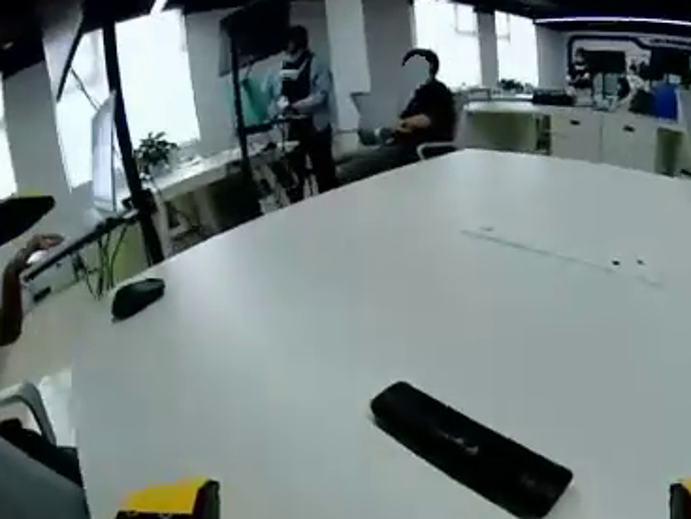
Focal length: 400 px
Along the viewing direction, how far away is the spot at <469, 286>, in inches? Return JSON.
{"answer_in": 17.1}
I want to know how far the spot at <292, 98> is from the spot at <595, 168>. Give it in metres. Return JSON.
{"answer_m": 2.220}
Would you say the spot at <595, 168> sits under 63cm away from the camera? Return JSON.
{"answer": false}
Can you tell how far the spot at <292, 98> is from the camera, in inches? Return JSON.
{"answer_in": 102.7}
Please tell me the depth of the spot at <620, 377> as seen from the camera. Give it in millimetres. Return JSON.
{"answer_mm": 252}
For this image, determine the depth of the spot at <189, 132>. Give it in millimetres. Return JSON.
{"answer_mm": 4352}
